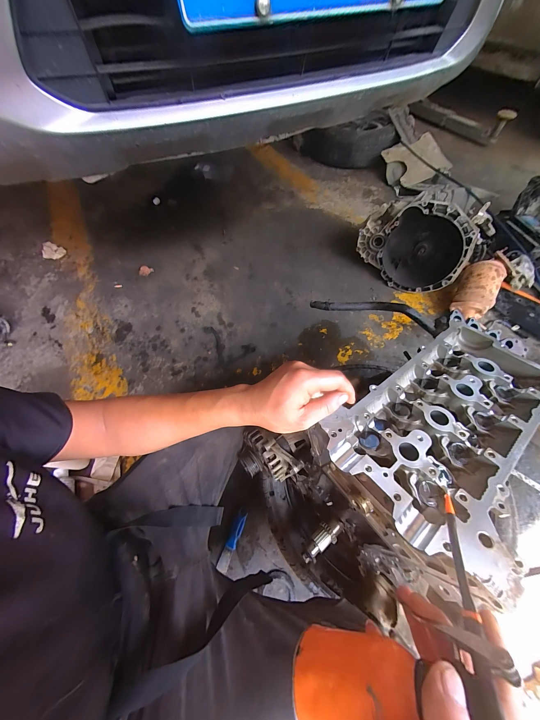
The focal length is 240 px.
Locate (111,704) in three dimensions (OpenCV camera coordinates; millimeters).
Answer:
(-178, 385, 269)

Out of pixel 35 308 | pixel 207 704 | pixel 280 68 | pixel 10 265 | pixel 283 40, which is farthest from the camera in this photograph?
pixel 10 265

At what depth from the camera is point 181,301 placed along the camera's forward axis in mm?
1205

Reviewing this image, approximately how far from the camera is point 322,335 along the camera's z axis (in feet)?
3.42

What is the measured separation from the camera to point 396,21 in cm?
39.8

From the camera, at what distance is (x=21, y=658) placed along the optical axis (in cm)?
17.1

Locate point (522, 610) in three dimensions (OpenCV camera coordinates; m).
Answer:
(0.630, 0.623, 0.598)

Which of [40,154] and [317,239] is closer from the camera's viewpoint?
[40,154]

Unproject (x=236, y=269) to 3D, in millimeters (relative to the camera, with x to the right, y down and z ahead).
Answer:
(-182, -493, 1306)

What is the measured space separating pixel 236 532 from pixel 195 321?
84.4cm

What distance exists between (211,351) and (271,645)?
842 millimetres

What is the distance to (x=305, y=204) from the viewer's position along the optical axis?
1570 mm

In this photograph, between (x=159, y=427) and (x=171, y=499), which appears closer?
(x=159, y=427)

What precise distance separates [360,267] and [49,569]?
136.7 cm

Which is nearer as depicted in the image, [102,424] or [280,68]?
[102,424]

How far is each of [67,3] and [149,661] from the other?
0.81 meters

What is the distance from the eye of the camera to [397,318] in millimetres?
1059

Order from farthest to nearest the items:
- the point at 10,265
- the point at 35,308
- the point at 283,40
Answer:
the point at 10,265, the point at 35,308, the point at 283,40

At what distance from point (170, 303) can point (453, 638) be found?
1.31 meters

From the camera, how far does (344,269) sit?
124.6cm

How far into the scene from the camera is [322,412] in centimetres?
27.8

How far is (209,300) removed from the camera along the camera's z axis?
3.833ft

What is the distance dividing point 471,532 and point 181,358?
967 millimetres
